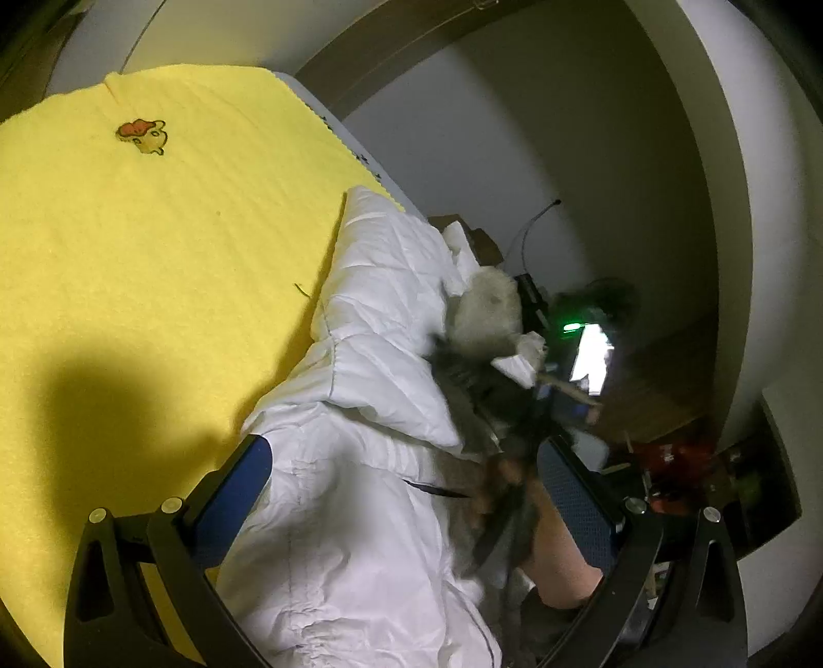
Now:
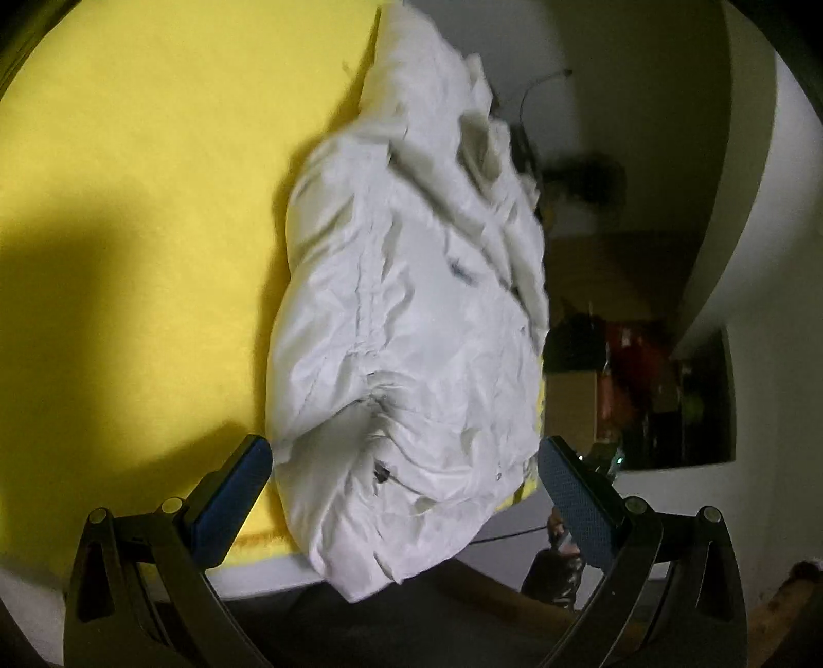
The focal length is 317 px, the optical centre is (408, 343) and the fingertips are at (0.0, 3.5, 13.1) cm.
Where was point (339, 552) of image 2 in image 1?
out of view
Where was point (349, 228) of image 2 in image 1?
[270, 510]
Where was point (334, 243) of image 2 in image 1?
[257, 525]
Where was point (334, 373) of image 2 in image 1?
[269, 626]
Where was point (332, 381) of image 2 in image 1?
[268, 631]
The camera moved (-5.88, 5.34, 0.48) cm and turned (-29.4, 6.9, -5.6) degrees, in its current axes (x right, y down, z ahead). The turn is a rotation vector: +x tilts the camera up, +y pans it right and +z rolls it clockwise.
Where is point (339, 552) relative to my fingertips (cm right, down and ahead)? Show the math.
Match in image 1: out of view, so can't triangulate
Estimated depth: about 12.2 cm
Right of the camera: about -3.2 cm
Down from the camera: about 9.8 cm
Offset = (right, down, depth) - fingertips = (-3.2, 9.8, 12.2) - (0.0, 3.5, 13.1) = (-3.2, 6.3, -0.9) cm
Between the fingers? no
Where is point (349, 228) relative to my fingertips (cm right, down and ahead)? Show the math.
Match in image 1: (270, 510)
Lens distortion: too large to triangulate
Estimated depth: about 12.9 cm
Right of the camera: about -2.6 cm
Down from the camera: about -5.0 cm
Offset = (right, down, depth) - fingertips = (-2.6, -5.0, 12.9) - (0.0, 3.5, 13.1) = (-2.6, -8.5, -0.2) cm
Between the fingers? no
